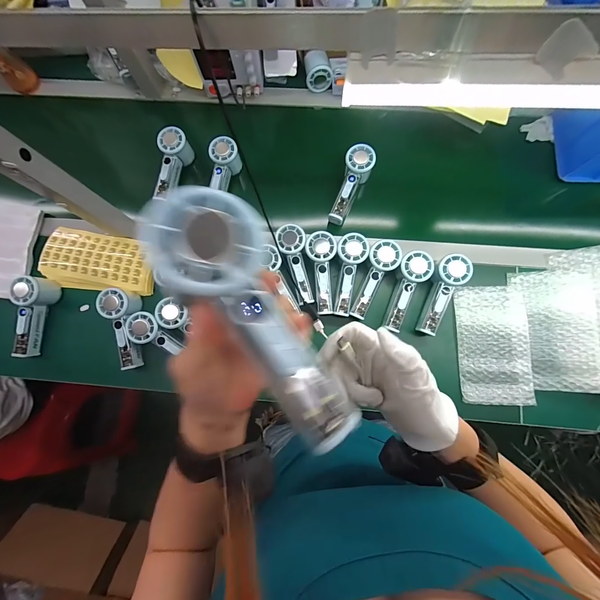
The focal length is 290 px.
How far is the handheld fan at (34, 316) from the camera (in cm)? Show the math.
Opposite edges: (35, 276), (35, 356)
Real size ≈ 15.4 cm
Size in pixels = 356 − 276 = 80 px
Distance from the camera = focal length × real size ÷ size in pixels = 290 × 15.4 ÷ 80 = 55.8 cm
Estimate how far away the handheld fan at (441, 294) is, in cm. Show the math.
Opposite edges: (461, 254), (431, 336)
Real size ≈ 16.0 cm
Size in pixels = √((461 − 431)² + (336 − 254)²) = 87 px
Distance from the camera = focal length × real size ÷ size in pixels = 290 × 16.0 ÷ 87 = 53.3 cm
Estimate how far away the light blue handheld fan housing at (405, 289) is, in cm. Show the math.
Opposite edges: (425, 252), (383, 326)
Real size ≈ 15.8 cm
Size in pixels = √((425 − 383)² + (326 − 252)²) = 85 px
Distance from the camera = focal length × real size ÷ size in pixels = 290 × 15.8 ÷ 85 = 53.9 cm
